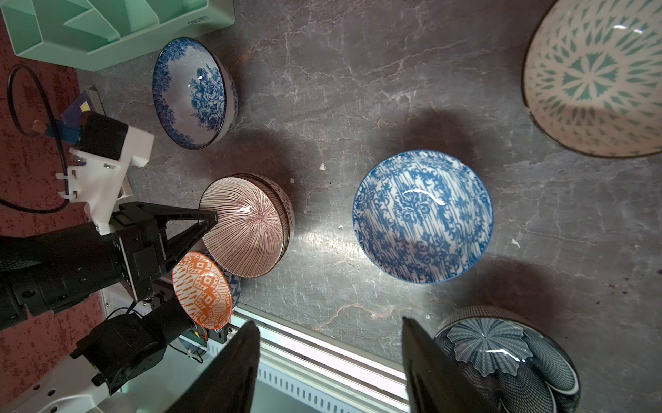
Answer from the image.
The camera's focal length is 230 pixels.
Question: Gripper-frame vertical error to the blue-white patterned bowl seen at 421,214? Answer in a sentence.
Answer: Go 3.6 cm down.

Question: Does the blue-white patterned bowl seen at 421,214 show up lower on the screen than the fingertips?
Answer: No.

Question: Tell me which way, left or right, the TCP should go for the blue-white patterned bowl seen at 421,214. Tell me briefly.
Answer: Looks like right.

